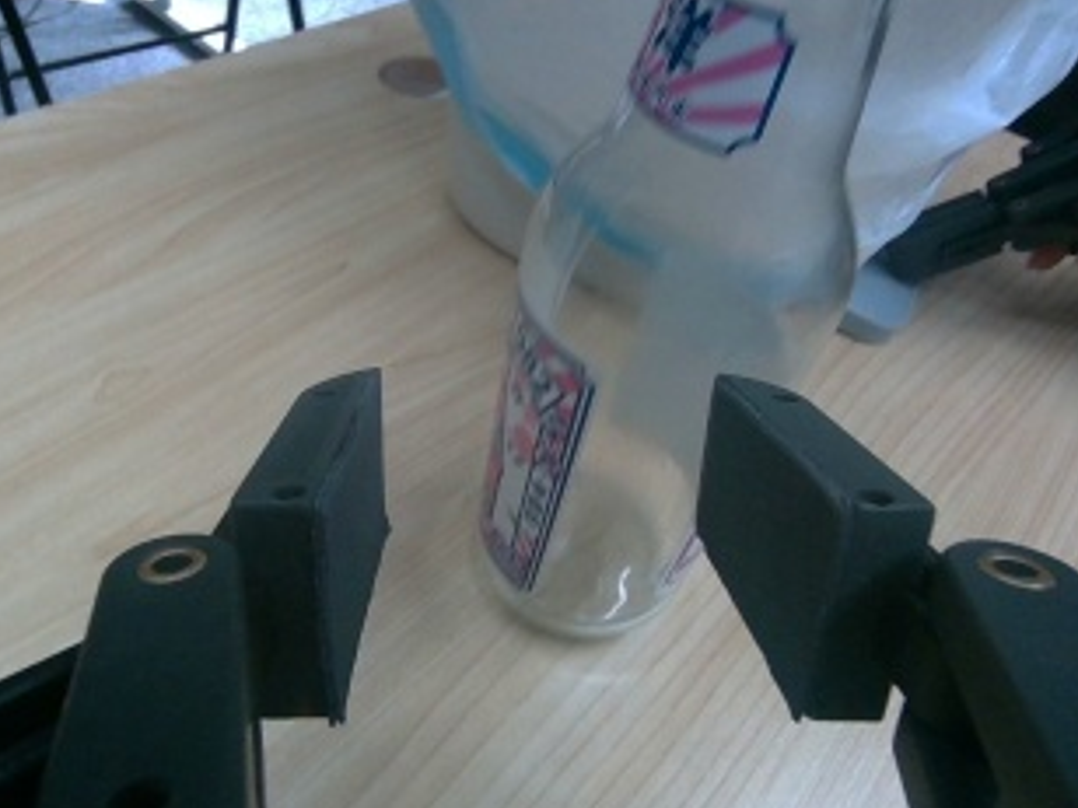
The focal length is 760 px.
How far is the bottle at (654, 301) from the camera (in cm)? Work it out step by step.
True size ≈ 5.9 cm
Edges: (519, 280), (830, 329)
Apparent size = √((830 − 519)² + (329 − 280)²) = 315 px
Distance = focal length × true size / apparent size = 760 × 5.9 / 315 = 14.2 cm
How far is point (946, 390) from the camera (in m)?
0.30
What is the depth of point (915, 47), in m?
0.20
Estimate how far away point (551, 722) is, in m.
0.21
